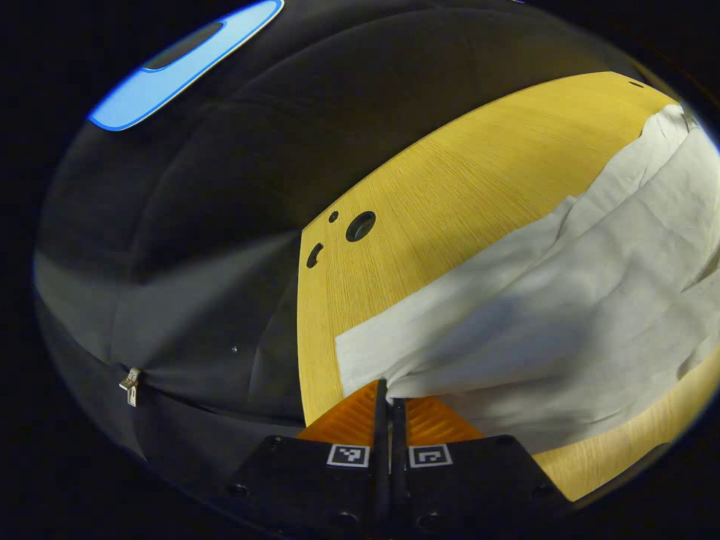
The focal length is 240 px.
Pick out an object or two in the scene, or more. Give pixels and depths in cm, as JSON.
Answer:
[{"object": "wooden table", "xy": [451, 181], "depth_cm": 26.2}]

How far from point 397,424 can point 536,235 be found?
173mm

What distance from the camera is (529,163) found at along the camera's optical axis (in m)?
0.189

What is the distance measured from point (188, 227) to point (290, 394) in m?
0.471

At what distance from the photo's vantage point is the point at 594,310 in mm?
85

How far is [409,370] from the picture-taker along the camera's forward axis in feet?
0.448

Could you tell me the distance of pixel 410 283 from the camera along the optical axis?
0.717ft

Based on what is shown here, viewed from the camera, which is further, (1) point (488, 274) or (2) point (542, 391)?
(1) point (488, 274)

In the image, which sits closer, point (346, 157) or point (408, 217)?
point (408, 217)

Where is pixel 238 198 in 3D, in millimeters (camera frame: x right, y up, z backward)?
(-212, 138, -360)

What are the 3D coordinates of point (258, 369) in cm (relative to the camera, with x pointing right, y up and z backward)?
(-24.5, -25.8, -48.3)

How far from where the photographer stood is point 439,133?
35.7 centimetres

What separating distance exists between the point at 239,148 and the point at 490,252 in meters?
0.356

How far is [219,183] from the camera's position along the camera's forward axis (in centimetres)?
31.5

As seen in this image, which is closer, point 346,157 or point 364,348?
point 364,348

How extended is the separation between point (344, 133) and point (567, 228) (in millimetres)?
332

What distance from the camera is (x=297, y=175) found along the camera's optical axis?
368 millimetres

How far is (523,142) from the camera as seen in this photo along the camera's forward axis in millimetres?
209
